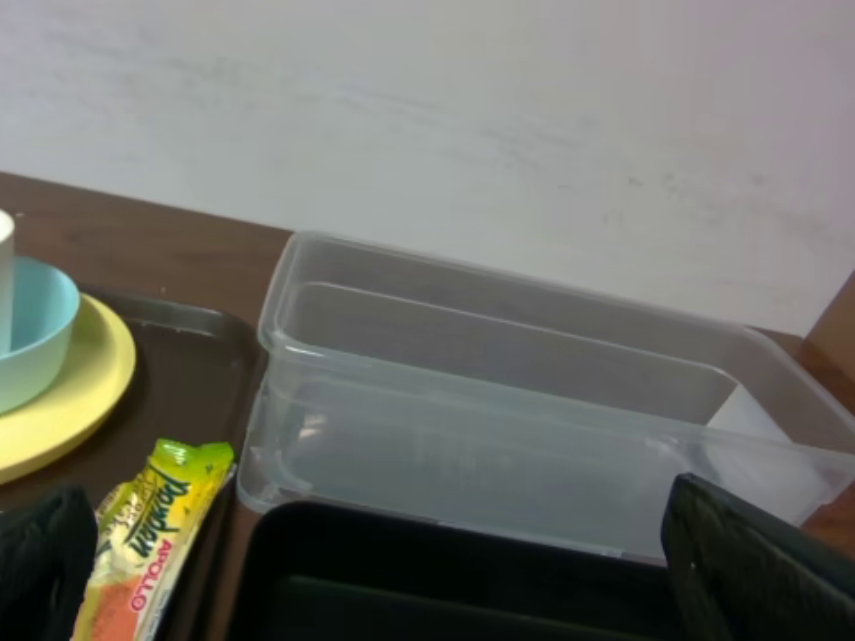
In the gripper frame, what is the left/right and up/down move toward the wrapper located at [150, 536]?
(A) right 0.092 metres, up 0.113 metres
(B) left 0.092 metres, down 0.113 metres
(C) right 0.092 metres, down 0.113 metres
(D) left 0.092 metres, up 0.113 metres
(B)
Report the depth value at the plate located at [72, 392].
(A) 0.326 metres
(B) 0.082 metres
(C) 0.164 metres
(A)
Is the separation between the tub located at [515, 392] and the tool tip below 0.2 metres?
(A) Yes
(B) No
(A)
The gripper must shift which way to line up with the plate located at [72, 392], left or right?
(A) left
(B) right
(A)
In the direction the fingers point, how far is the wrapper located at [150, 536] ahead of the jaws?
(A) 0.109 metres
(B) 0.058 metres
(C) 0.206 metres
(D) 0.389 metres
(A)
